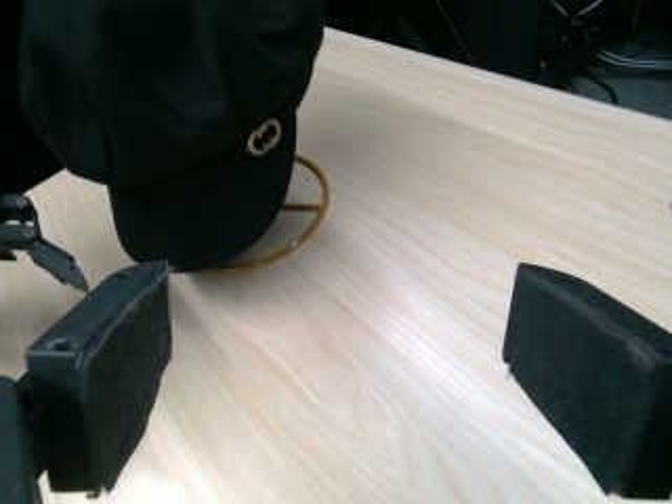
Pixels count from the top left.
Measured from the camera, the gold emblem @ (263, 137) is 267 millimetres away.
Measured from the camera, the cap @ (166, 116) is 237 millimetres away.
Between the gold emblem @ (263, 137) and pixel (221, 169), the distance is 32 millimetres.
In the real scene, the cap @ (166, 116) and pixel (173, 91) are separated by 14 millimetres, point to point.
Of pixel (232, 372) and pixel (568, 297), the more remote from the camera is pixel (232, 372).
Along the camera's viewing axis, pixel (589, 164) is 395 millimetres out.
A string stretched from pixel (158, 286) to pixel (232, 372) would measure 253 millimetres.
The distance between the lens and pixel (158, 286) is 84 millimetres.
